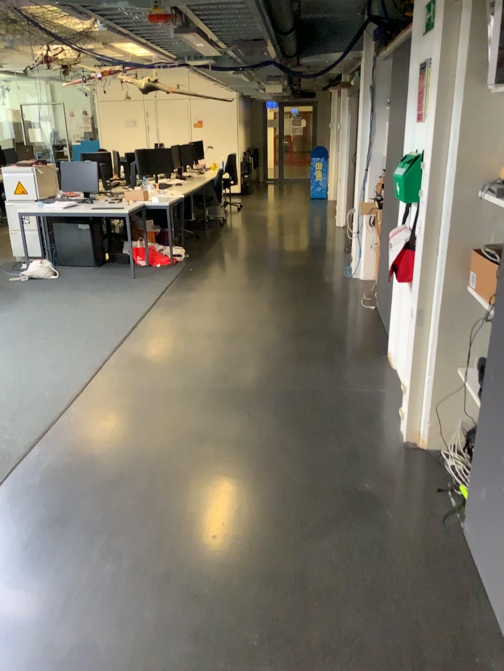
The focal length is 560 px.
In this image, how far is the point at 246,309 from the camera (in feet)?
16.2

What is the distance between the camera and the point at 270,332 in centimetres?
438

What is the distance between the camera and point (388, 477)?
8.48 feet

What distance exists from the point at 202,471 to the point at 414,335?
3.91ft

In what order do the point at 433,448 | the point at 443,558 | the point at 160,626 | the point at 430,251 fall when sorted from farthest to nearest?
the point at 433,448
the point at 430,251
the point at 443,558
the point at 160,626

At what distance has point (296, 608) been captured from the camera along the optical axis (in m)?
1.88

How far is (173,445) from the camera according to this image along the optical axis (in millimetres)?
2873

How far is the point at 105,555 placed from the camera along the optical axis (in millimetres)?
2127

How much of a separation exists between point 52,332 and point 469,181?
3.33 meters

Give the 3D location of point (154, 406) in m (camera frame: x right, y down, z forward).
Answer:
(-0.57, 0.46, 3.28)

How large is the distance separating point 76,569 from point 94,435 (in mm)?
988

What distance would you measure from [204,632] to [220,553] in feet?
1.18

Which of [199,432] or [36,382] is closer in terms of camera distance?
[199,432]

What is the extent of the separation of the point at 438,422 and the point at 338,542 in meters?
0.88

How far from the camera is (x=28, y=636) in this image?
1785mm

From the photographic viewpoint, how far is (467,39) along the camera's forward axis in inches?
84.1

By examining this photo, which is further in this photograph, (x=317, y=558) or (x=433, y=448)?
(x=433, y=448)

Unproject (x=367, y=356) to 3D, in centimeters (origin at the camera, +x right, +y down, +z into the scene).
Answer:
(82, 20, 392)

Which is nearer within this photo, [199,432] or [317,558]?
[317,558]

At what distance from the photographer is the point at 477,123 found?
2.22 m

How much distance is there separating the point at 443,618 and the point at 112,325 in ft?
11.2

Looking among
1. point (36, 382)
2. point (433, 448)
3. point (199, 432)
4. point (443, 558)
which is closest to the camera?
point (443, 558)

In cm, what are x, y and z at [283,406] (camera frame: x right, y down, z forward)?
(19, 46, 325)
